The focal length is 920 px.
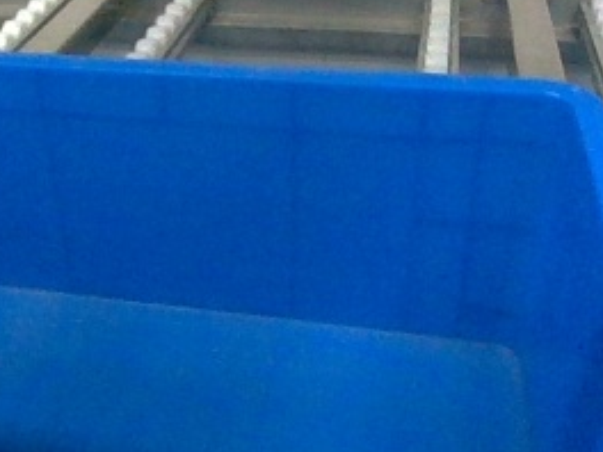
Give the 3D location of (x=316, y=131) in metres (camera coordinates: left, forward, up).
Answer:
(-0.006, 0.469, 0.048)

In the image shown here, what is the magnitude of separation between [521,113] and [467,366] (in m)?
0.146

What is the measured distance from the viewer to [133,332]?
533mm

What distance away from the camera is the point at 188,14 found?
39.87 inches

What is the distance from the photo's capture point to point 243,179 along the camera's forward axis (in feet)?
1.616

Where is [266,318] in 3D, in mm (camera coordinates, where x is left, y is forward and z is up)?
(22, 542, -54)

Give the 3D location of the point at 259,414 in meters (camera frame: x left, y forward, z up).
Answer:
(0.023, 0.488, -0.099)

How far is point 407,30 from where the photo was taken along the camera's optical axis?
41.50 inches

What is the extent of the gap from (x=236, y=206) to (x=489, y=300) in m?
0.145

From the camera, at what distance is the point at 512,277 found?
498mm

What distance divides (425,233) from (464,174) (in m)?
0.041

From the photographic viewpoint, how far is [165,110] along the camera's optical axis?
47.6cm

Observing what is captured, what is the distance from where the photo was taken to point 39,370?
50.9 centimetres

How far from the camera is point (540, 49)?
0.869 m

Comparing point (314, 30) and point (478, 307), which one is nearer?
point (478, 307)

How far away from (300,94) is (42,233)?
7.26 inches

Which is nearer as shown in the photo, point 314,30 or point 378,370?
point 378,370

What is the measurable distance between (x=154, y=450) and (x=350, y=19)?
0.722 meters

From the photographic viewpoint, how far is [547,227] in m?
0.463

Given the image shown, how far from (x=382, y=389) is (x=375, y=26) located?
0.650 meters
